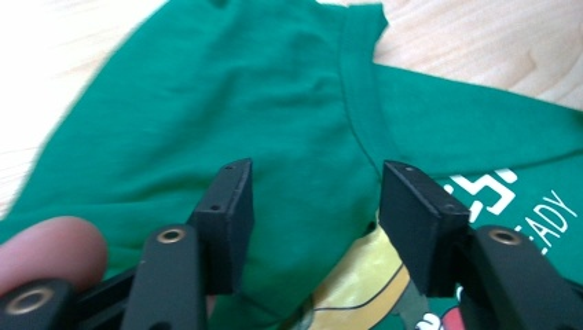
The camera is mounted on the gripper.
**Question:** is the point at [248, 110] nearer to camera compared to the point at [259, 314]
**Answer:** no

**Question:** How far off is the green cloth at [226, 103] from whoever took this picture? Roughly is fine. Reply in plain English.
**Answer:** Roughly 17 cm from the viewpoint.

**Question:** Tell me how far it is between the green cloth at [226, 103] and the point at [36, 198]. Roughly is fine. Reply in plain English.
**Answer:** Estimated: 10 cm.

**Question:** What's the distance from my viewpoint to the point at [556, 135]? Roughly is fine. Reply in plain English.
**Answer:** 16 cm from the camera.

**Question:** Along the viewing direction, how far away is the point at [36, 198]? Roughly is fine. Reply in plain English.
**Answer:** I'd estimate 14 cm.

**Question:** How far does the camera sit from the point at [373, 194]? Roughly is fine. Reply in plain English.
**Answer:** Its depth is about 13 cm.

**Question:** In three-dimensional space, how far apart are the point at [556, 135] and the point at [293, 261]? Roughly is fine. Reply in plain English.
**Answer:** 15 cm or so.

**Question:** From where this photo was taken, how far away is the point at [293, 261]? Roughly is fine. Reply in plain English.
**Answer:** About 12 cm.

